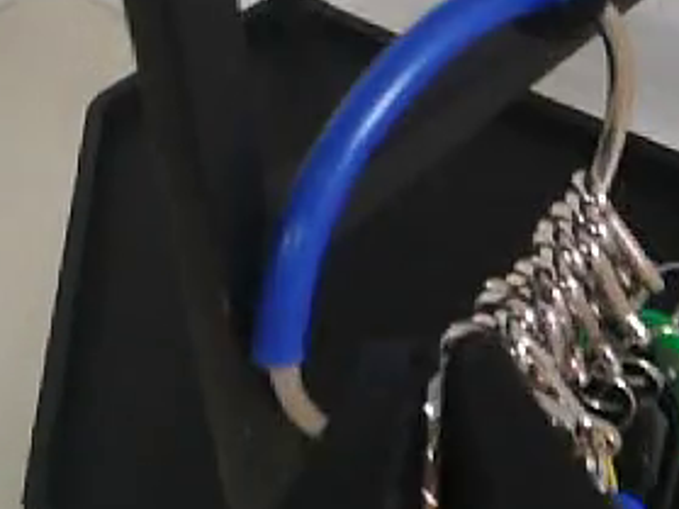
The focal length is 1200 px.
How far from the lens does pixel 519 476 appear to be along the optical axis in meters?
0.090

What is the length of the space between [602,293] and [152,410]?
0.153 metres

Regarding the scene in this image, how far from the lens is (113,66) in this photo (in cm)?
78.0

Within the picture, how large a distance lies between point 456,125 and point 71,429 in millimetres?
195

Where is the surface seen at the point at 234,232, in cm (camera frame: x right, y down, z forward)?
(-1.4, -0.3, 16.6)

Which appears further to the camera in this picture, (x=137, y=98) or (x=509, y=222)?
(x=137, y=98)

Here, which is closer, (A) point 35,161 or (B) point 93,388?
(B) point 93,388

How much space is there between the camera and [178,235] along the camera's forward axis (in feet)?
0.558

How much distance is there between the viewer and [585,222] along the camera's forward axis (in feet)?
0.813

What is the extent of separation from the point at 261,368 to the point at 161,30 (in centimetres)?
5.8

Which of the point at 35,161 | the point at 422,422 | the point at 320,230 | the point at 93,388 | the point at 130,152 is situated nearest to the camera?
the point at 422,422

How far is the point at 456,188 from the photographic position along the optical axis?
39.9 cm

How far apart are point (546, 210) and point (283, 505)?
1.007 feet

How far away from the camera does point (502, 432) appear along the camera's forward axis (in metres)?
0.097

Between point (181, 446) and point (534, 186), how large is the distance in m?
0.141

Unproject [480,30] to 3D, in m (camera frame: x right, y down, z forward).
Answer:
(0.021, -0.033, 0.175)

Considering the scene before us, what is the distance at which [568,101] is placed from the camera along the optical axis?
1.818ft

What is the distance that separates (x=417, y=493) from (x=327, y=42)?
1.310ft

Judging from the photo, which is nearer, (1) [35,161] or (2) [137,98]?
(2) [137,98]

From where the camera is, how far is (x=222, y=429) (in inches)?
7.77

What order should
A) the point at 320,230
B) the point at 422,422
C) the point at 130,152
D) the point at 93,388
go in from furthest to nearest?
the point at 130,152
the point at 93,388
the point at 320,230
the point at 422,422

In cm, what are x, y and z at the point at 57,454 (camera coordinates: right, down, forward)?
(-7.6, 5.3, 34.4)

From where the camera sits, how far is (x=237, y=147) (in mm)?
158
